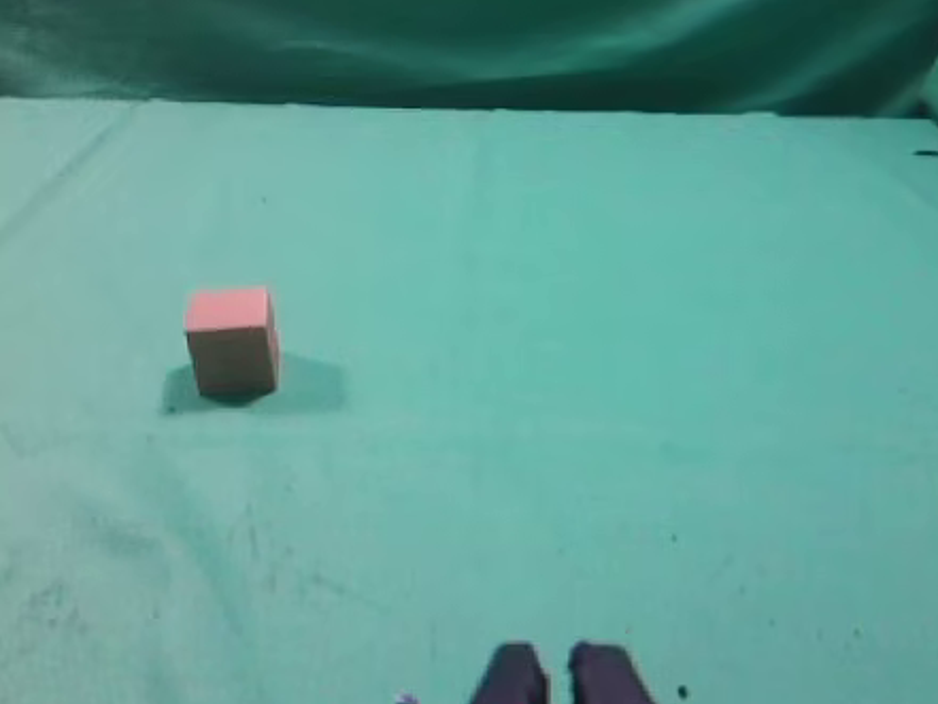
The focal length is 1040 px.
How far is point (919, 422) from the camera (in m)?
0.392
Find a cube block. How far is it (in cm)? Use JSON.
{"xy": [228, 324], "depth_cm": 39.7}
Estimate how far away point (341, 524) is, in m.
0.343
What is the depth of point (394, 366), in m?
0.423
